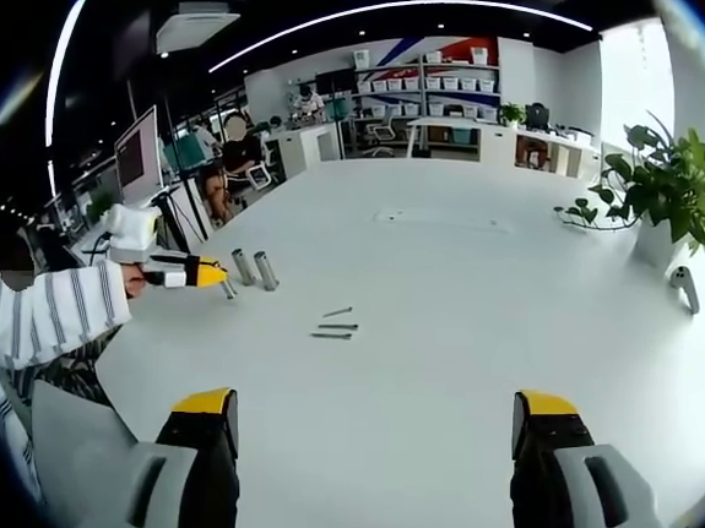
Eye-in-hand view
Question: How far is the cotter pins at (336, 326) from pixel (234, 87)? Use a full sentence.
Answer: The actual distance between the cotter pins at (336, 326) and pixel (234, 87) is close to 683.7 cm.

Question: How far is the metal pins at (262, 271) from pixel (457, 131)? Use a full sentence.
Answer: The actual distance between the metal pins at (262, 271) and pixel (457, 131) is close to 483.7 cm.

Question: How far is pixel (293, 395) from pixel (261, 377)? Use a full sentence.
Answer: The actual distance between pixel (293, 395) and pixel (261, 377) is close to 5.0 cm.

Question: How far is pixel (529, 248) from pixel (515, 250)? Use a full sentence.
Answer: The actual distance between pixel (529, 248) and pixel (515, 250) is close to 3.4 cm.

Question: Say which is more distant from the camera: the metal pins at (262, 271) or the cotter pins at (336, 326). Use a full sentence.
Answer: Of the pair the metal pins at (262, 271) and the cotter pins at (336, 326), the one farther out is the metal pins.

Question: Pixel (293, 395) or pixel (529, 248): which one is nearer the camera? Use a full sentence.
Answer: Comparing pixel (293, 395) with pixel (529, 248), the nearer to the camera is pixel (293, 395).

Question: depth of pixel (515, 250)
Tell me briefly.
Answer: Pixel (515, 250) sits 40.4 cm from the camera.

